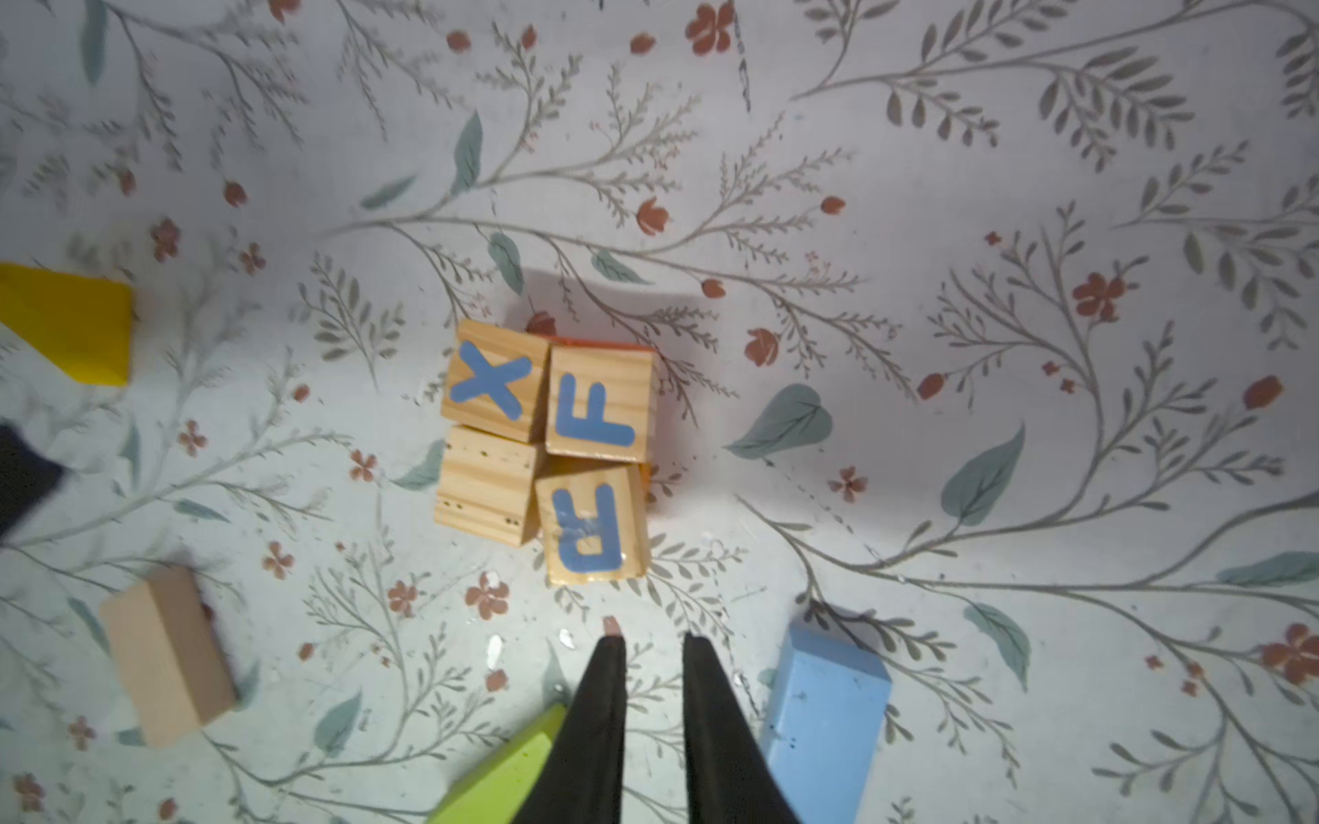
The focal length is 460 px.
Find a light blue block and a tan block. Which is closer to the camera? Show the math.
Light blue block: at (831, 682), depth ~ 13.6 cm
Tan block: at (176, 679), depth ~ 17.9 cm
Depths: 13.6 < 17.9
Answer: light blue block
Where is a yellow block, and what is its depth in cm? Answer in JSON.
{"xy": [492, 791], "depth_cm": 15.5}
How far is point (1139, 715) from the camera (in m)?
0.134
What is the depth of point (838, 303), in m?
0.147
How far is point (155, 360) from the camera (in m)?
0.197
